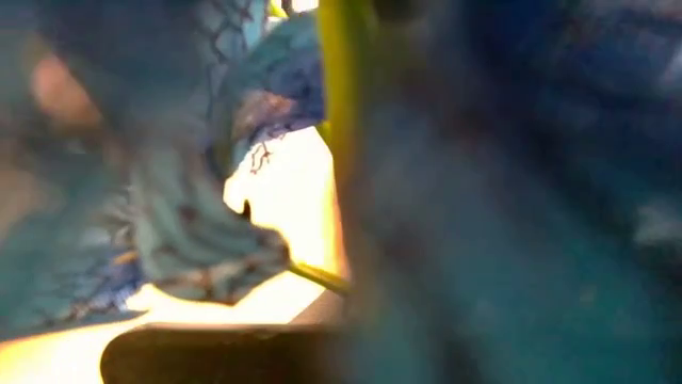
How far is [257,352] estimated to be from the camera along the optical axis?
0.036 m

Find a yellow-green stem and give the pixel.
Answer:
(340, 117)

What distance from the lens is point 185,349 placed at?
1.42 inches

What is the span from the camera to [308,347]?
0.036 m

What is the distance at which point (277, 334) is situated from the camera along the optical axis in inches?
1.43

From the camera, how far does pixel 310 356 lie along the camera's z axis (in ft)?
0.117

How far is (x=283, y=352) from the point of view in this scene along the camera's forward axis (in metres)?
0.036

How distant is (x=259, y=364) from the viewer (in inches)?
1.42

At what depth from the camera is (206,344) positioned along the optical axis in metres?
0.036
